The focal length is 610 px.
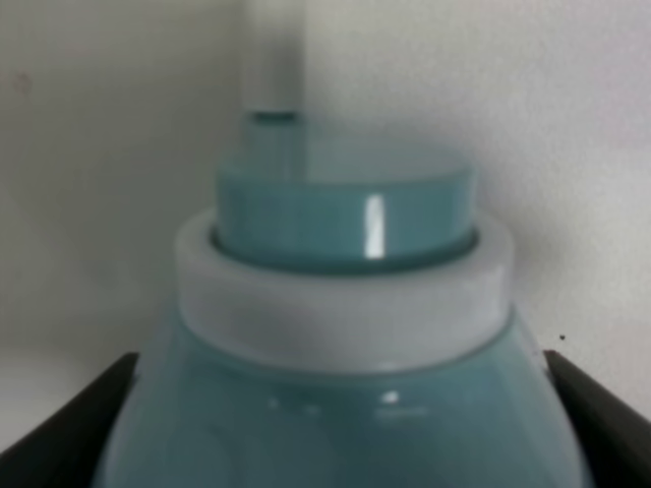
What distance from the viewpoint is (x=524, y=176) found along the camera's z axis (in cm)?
12.2

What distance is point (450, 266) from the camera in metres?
0.130

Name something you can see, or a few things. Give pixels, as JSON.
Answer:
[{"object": "pencil sharpener", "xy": [346, 336]}]

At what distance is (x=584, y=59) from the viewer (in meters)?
0.114

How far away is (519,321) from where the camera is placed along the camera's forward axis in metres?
0.133

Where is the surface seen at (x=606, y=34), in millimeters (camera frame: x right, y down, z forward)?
(52, -39, 113)

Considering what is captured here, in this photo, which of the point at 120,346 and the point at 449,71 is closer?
the point at 449,71

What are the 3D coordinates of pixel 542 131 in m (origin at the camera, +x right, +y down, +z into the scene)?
(0.042, -0.022, 0.119)

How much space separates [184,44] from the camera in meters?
0.117

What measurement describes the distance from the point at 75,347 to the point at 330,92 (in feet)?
0.266

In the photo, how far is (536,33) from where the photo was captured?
113 millimetres

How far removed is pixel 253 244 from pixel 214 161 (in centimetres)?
2.0

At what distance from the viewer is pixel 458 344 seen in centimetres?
13.0

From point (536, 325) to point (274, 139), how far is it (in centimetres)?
6.9

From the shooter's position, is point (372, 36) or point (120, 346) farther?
point (120, 346)

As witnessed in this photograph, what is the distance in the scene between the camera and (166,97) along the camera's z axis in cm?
12.0

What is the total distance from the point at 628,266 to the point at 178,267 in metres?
0.095
